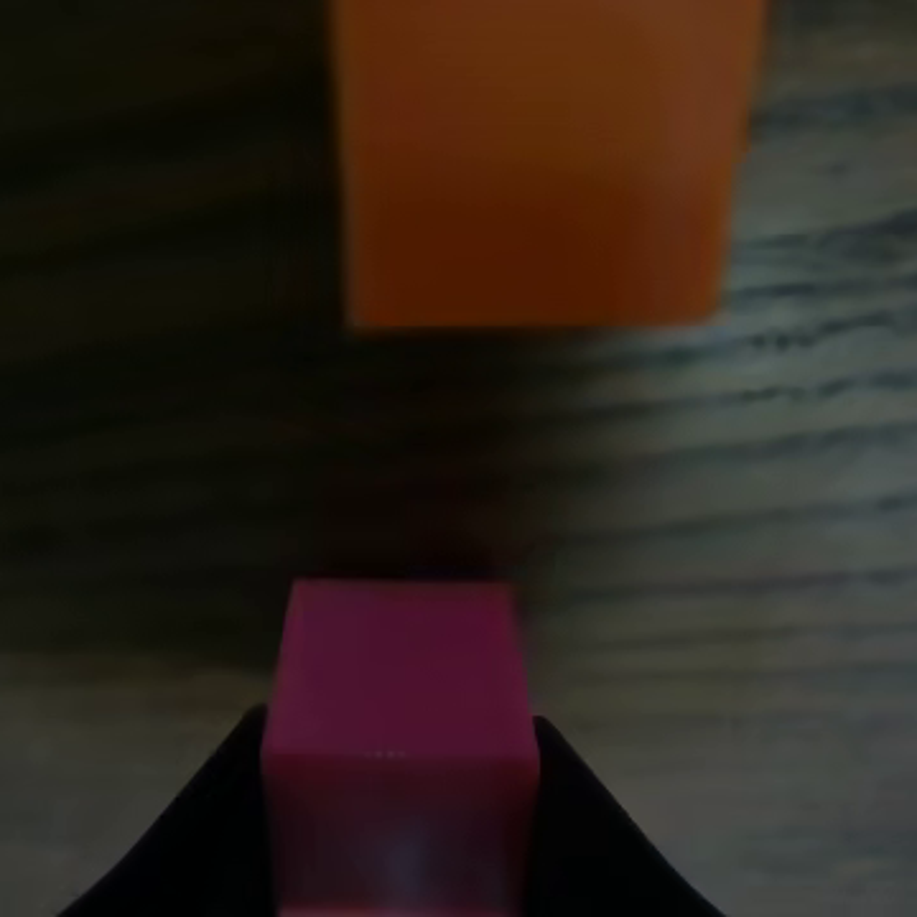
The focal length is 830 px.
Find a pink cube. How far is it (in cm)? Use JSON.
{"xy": [401, 762], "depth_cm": 7.5}
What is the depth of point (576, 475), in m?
0.09
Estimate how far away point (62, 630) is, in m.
0.11
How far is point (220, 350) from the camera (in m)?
0.09
